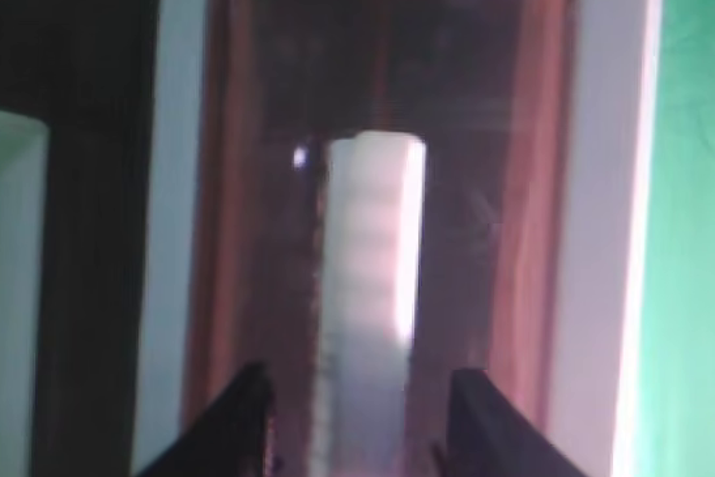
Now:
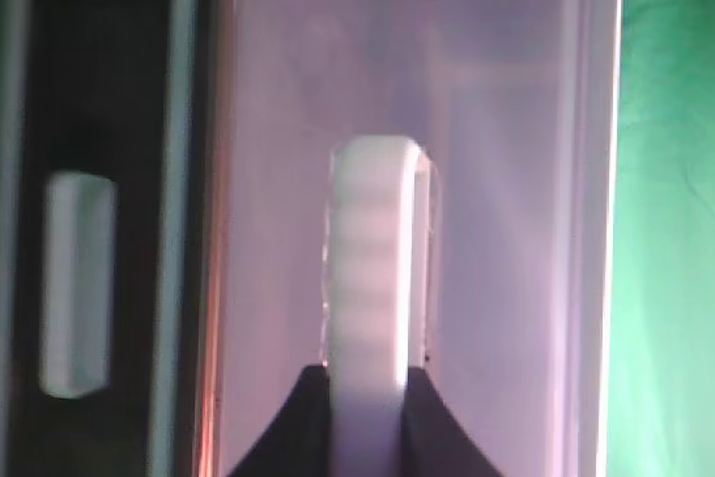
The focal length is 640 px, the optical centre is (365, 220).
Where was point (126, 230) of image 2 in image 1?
out of view
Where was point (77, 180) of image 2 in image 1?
out of view
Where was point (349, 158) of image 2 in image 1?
moved
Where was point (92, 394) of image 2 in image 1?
out of view
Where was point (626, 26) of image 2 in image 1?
out of view
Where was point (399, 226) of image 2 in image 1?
moved
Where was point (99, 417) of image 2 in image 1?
out of view
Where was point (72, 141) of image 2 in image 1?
out of view
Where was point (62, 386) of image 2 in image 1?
out of view
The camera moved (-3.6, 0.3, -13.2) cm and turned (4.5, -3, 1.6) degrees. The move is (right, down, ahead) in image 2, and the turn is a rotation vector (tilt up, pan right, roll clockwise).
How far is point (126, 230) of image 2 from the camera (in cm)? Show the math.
Same point in image 1: out of view, so can't triangulate
Depth by eye ~ 31.3 cm
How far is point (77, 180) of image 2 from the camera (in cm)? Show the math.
Same point in image 1: out of view, so can't triangulate
Depth by eye ~ 28.9 cm
